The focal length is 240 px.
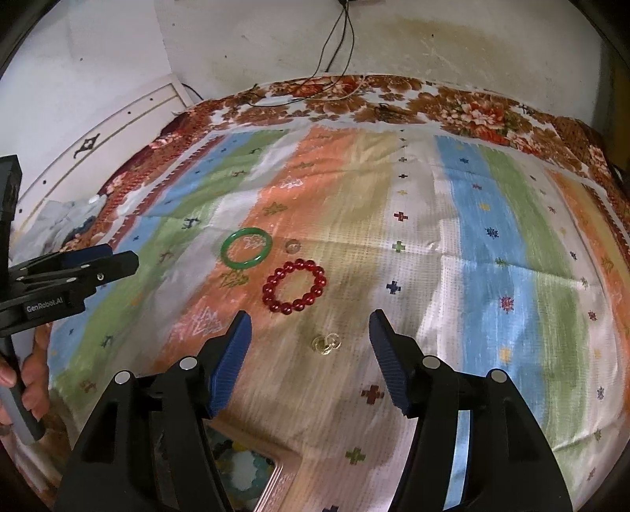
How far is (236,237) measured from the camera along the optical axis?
13.43 inches

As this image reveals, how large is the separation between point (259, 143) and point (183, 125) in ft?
1.810

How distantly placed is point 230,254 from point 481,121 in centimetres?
77.7

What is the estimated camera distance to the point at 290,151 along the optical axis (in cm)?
49.1

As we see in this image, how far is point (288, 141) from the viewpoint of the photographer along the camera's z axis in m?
0.530

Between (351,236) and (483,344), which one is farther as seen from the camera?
(351,236)

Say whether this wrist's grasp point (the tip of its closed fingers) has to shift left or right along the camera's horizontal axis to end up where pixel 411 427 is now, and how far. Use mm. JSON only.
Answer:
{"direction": "right", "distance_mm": 79}

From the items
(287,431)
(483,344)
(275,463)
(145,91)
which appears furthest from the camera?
(145,91)

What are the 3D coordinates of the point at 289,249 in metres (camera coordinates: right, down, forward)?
(-0.031, -0.011, 0.309)

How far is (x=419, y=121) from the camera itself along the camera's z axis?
1.788 ft

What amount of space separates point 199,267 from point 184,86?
3.965 ft

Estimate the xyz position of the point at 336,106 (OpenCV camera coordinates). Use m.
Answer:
(0.072, -0.482, 0.661)

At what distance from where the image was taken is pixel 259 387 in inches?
7.82

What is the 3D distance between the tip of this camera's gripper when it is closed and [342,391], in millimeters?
103

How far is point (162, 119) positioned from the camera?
838 mm

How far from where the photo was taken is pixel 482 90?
57.6 centimetres

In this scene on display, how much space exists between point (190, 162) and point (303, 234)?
1.570 feet

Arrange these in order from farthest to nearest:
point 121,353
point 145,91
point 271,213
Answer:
point 145,91, point 271,213, point 121,353

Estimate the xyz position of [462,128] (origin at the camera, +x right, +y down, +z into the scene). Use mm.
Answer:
(408, -355, 503)

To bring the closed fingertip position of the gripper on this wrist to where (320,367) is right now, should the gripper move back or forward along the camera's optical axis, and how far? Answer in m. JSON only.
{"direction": "forward", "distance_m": 0.078}

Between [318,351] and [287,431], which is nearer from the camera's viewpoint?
[287,431]

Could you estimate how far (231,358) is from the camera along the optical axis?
0.280 feet

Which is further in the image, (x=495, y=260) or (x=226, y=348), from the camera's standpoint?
(x=495, y=260)

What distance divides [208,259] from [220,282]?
0.050m

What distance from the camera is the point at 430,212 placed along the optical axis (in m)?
0.311

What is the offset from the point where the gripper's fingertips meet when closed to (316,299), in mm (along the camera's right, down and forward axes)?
(1, 7, 127)
